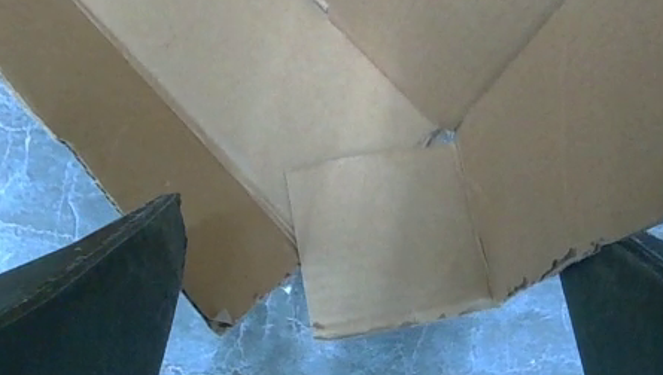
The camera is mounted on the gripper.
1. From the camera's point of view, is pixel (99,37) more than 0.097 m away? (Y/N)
Y
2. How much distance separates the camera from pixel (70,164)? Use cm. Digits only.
21.5
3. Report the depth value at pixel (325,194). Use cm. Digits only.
20.0
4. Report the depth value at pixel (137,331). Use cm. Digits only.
12.4
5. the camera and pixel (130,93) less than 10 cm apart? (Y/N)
N
